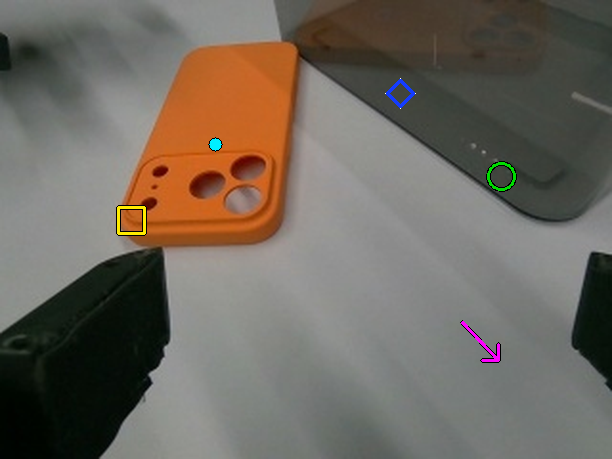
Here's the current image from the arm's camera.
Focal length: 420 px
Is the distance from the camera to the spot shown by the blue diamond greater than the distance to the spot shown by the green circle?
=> Yep.
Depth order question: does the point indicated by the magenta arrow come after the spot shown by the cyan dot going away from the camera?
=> Nope.
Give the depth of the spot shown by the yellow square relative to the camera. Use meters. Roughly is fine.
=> 0.19 meters.
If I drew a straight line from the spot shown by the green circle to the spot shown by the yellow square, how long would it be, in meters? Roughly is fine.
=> 0.17 meters.
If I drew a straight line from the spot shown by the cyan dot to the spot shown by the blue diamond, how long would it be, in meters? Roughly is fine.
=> 0.11 meters.
